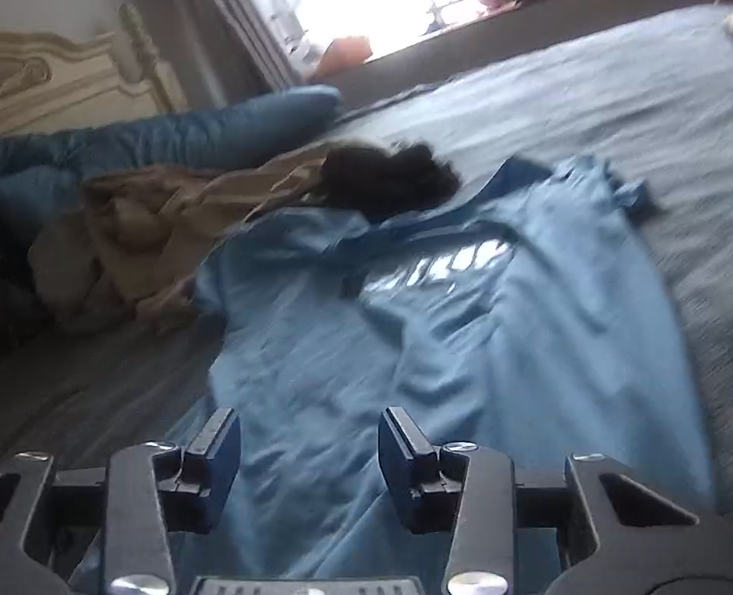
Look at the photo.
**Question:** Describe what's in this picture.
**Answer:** A two-jawed gripper is in front of a light blue garment laid out on a grey bed, with brown fabric, a dark fuzzy item, blue bedding and a carved cream headboard behind it.

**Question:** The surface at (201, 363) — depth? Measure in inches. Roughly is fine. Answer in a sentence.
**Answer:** I'd estimate 21 inches.

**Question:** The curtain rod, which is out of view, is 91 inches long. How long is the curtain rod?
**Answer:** The curtain rod is 91 inches long.

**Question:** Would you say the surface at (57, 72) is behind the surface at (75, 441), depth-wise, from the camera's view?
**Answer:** yes

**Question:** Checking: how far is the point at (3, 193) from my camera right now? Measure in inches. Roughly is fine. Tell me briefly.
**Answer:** Estimated at 40 inches.

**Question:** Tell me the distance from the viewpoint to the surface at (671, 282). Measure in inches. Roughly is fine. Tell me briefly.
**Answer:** Looks like 13 inches.

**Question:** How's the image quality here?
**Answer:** It's soft and a bit blurry, with the bright area at the top blown out.

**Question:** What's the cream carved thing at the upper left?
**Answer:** It looks like the headboard of a bed.

